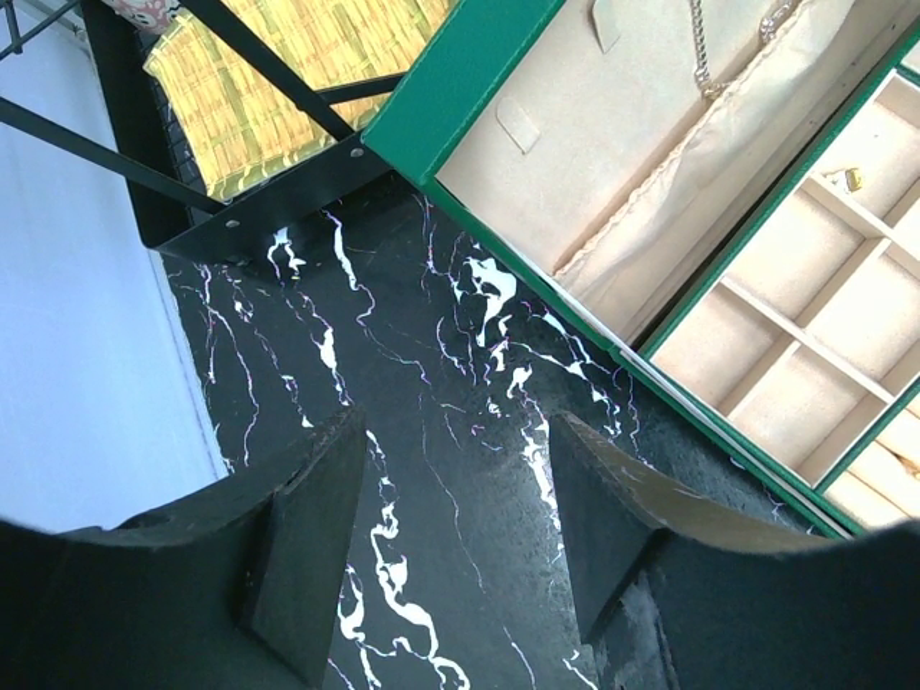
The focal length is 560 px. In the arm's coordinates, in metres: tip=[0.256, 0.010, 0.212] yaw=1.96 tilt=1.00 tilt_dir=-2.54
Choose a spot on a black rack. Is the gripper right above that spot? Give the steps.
Black rack: pixel (266, 207)
Where the gripper would land: (561, 414)
Gap right in the image ≈ -0.178 m
Gap up in the image ≈ 0.127 m
Image right, in the arm's axes = (cos(yaw), sin(yaw)) = (cos(1.96), sin(1.96)) = (-0.379, 0.925)
Image up, in the arm's axes = (-sin(yaw), cos(yaw)) = (-0.925, -0.379)
Move = gap right × image right + gap up × image up = -0.178 × (-0.379, 0.925) + 0.127 × (-0.925, -0.379) = (-0.050, -0.213) m
New position = tip + move = (0.256, 0.010) + (-0.050, -0.213) = (0.206, -0.203) m
Length of the move = √((-0.050)² + (-0.213)²) = 0.219 m
Lined up (within 0.02 m)? 0.219 ≥ 0.02, so no
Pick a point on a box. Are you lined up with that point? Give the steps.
Box: pixel (554, 122)
Where the gripper would land: (561, 414)
Gap right in the image ≈ 0.020 m
Gap up in the image ≈ 0.102 m
Image right, in the arm's axes = (cos(yaw), sin(yaw)) = (cos(1.96), sin(1.96)) = (-0.379, 0.925)
Image up, in the arm's axes = (-sin(yaw), cos(yaw)) = (-0.925, -0.379)
Move = gap right × image right + gap up × image up = 0.020 × (-0.379, 0.925) + 0.102 × (-0.925, -0.379) = (-0.102, -0.020) m
New position = tip + move = (0.256, 0.010) + (-0.102, -0.020) = (0.154, -0.010) m
Length of the move = √((-0.102)² + (-0.020)²) = 0.104 m
Lined up (within 0.02 m)? 0.104 ≥ 0.02, so no
